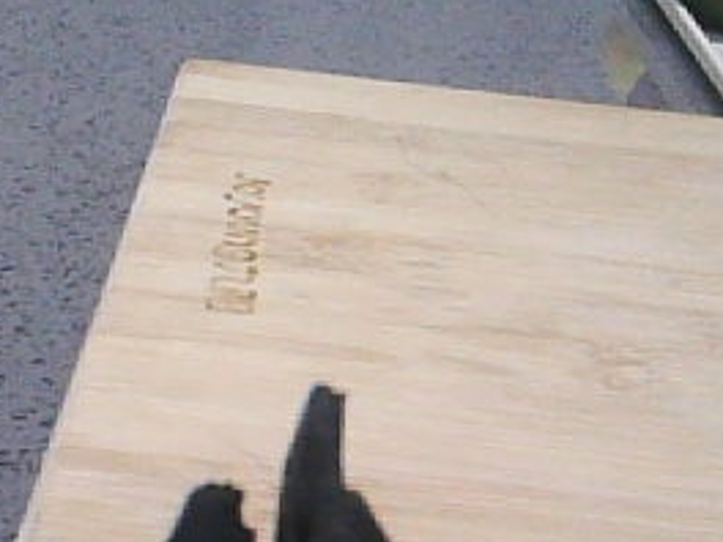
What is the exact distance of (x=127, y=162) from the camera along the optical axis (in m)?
0.373

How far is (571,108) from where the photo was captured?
0.406 metres

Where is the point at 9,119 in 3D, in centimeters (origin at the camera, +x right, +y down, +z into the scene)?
(-10.3, -4.5, 39.0)

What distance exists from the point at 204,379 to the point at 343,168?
111 millimetres

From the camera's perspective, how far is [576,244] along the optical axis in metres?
0.320

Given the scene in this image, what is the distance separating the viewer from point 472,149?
1.205 feet

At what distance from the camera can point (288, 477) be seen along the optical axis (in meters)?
0.131

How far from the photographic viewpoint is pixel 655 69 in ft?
1.674

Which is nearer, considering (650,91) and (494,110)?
(494,110)

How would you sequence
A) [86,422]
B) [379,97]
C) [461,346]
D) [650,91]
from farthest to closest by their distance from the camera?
[650,91]
[379,97]
[461,346]
[86,422]

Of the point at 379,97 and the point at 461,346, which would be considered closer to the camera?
the point at 461,346

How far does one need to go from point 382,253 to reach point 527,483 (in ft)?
0.281

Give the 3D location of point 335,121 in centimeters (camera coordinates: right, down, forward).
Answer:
(-0.7, -4.2, 37.3)

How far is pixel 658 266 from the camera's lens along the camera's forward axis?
31.5cm

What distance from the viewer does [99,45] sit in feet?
1.507

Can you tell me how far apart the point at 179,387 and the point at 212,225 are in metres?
0.070

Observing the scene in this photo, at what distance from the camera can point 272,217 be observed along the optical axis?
1.023 feet

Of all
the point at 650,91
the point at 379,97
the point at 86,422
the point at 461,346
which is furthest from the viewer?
the point at 650,91

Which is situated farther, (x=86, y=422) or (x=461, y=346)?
(x=461, y=346)

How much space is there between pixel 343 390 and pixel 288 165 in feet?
0.345

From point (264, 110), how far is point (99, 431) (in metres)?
0.166

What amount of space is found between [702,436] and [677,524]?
30 mm

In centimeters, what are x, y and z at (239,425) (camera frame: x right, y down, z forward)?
(-2.1, 2.7, 23.4)
